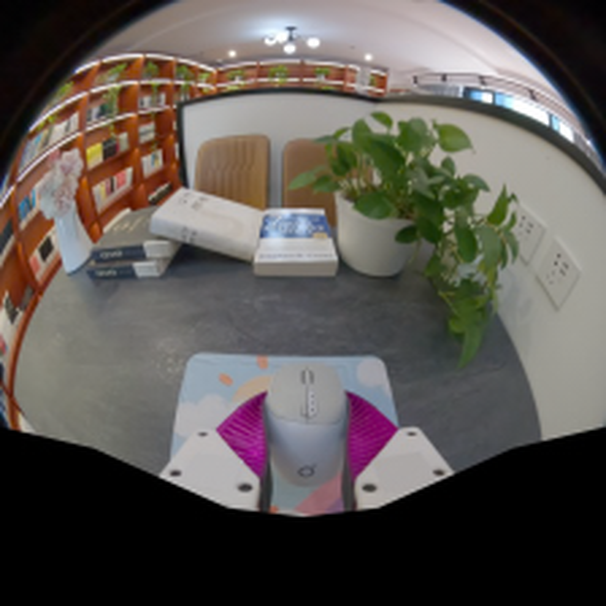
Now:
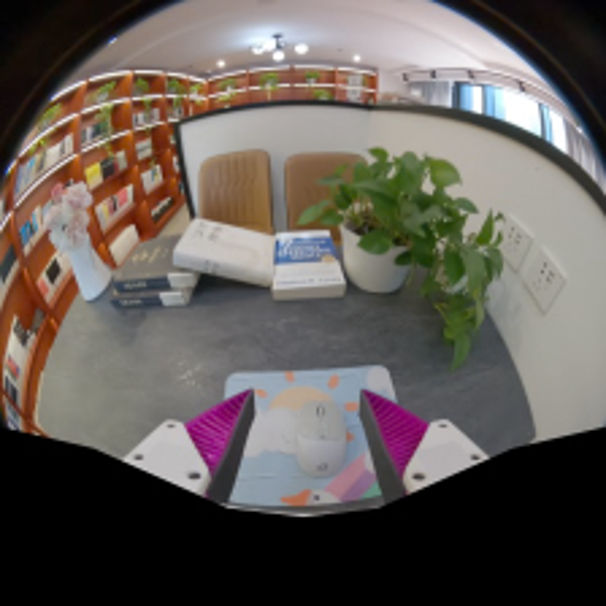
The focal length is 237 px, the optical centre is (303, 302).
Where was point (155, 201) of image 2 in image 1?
[153, 186]
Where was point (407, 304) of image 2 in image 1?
[407, 291]
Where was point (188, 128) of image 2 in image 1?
[190, 110]
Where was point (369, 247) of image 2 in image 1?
[367, 212]
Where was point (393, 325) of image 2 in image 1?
[391, 312]
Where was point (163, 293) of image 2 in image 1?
[137, 263]
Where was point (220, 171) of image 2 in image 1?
[218, 154]
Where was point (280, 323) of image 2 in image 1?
[258, 300]
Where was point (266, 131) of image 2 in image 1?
[269, 117]
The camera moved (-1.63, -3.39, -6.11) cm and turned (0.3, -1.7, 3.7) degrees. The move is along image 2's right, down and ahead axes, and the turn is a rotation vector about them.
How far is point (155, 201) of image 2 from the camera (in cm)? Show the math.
In image 1: (153, 186)
Lens distortion: too large to triangulate
Depth: about 248.1 cm
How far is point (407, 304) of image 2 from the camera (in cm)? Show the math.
In image 1: (407, 291)
Lens distortion: too large to triangulate
Depth: about 44.8 cm
